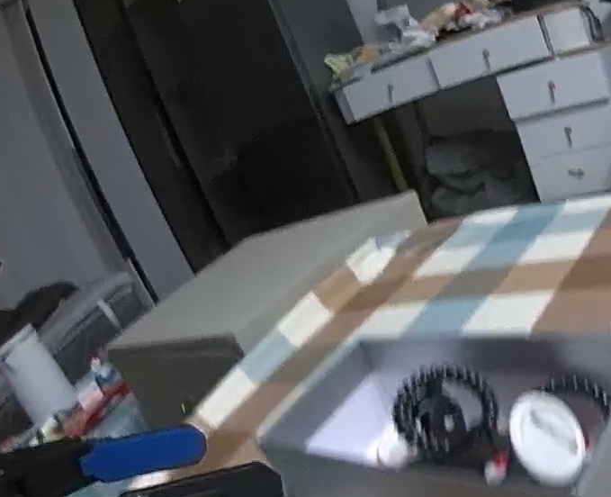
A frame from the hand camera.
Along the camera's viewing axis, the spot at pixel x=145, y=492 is 14.6 cm out.
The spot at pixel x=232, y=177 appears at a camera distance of 265.8 cm.
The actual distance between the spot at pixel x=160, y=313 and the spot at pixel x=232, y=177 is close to 186.2 cm.
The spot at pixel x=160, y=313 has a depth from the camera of 85.2 cm.
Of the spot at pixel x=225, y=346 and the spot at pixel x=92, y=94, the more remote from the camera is the spot at pixel x=92, y=94.
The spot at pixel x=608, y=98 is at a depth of 147.4 cm.
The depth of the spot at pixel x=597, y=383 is 22.8 cm.
